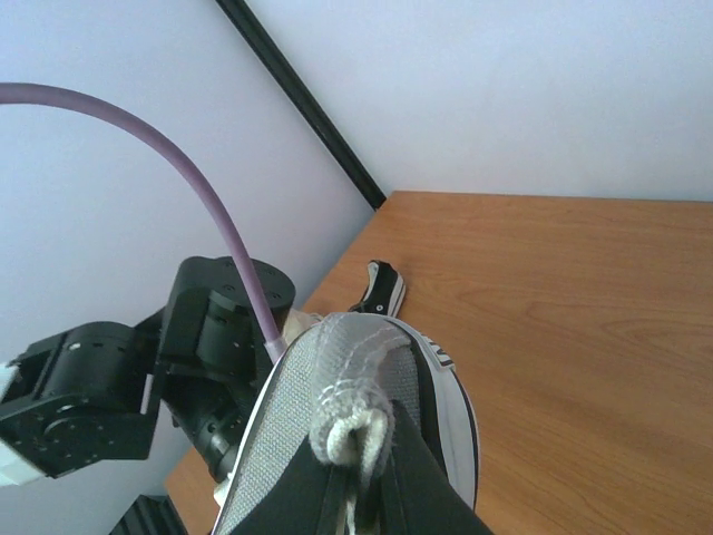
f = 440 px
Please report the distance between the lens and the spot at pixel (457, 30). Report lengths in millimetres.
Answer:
532 mm
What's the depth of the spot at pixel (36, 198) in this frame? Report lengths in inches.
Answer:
24 in
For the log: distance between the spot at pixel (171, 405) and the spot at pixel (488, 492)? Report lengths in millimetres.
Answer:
331 mm
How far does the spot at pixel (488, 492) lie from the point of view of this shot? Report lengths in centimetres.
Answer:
44 cm
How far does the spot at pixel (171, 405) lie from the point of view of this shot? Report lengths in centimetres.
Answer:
29 cm
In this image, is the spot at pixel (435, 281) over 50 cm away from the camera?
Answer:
yes
